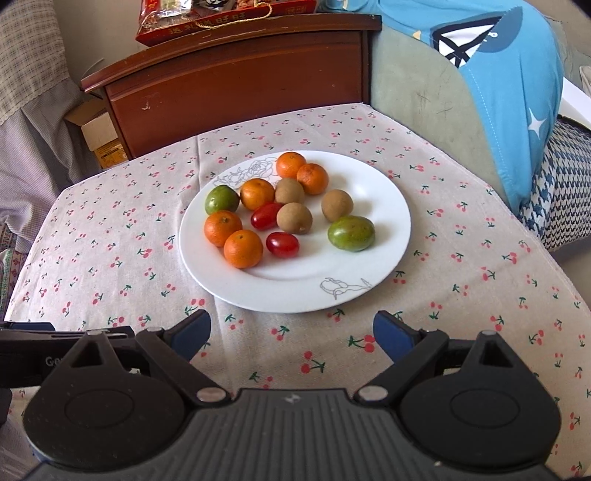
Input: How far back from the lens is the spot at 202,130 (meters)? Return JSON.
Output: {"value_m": 0.415}
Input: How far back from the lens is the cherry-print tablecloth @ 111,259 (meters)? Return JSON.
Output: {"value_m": 0.243}
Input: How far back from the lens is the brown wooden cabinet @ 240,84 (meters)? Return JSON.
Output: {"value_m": 0.375}
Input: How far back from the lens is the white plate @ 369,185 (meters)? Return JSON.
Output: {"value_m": 0.257}
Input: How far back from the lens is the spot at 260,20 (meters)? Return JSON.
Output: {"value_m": 0.293}
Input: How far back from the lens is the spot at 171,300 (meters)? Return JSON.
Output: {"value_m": 0.206}
